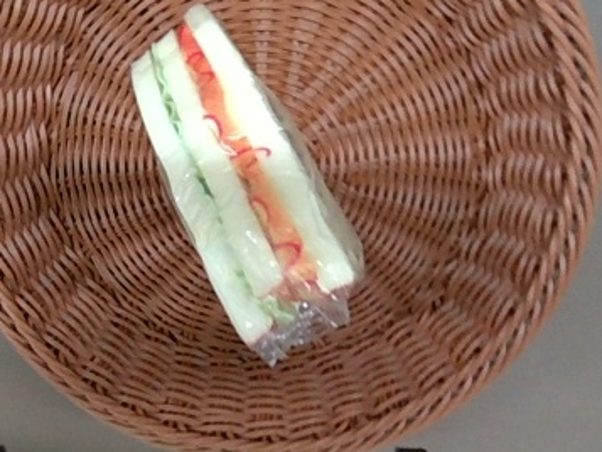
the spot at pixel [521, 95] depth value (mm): 305
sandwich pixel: [241, 198]
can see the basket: Yes.
